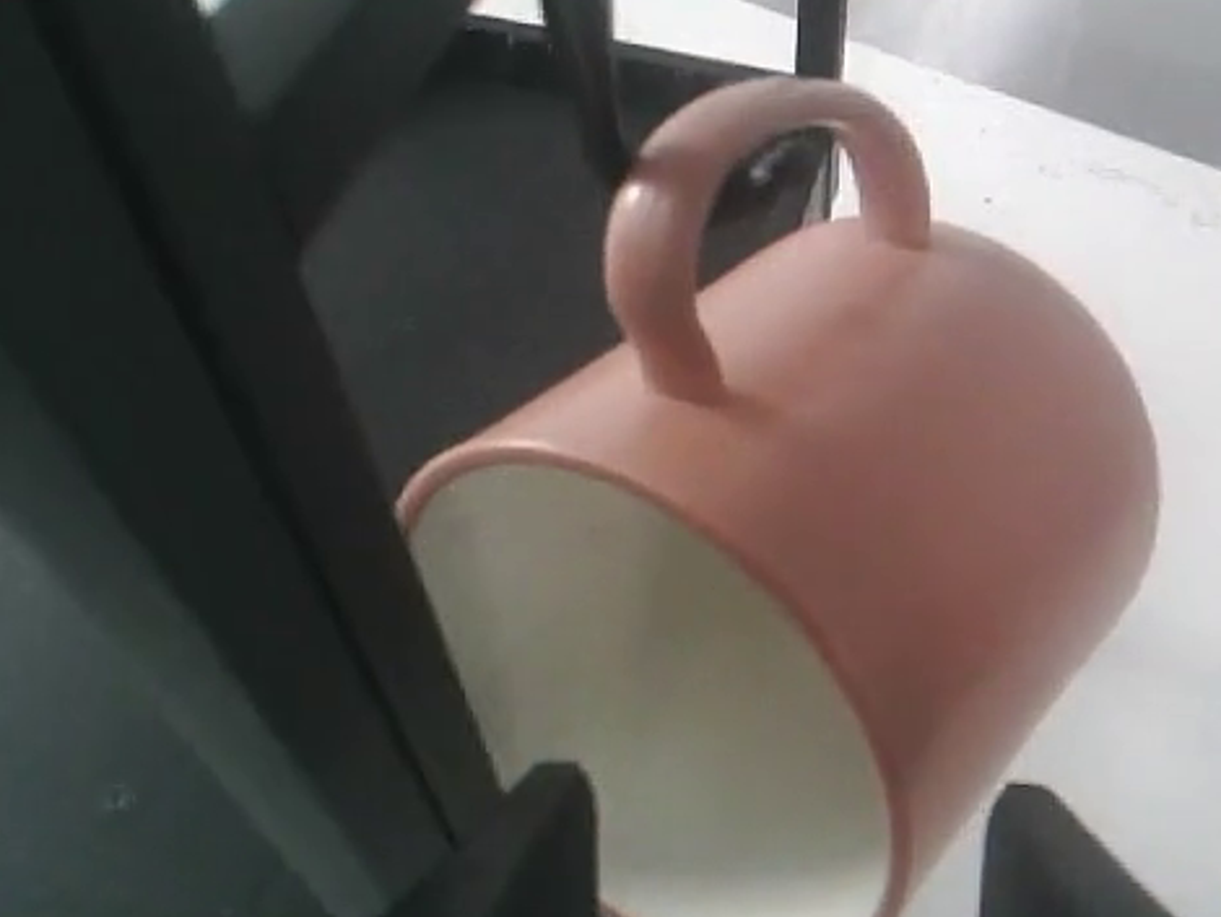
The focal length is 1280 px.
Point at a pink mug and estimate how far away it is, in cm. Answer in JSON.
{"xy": [879, 510], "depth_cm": 15.7}
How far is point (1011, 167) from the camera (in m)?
0.579
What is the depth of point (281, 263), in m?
0.088
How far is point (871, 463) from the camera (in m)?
0.160
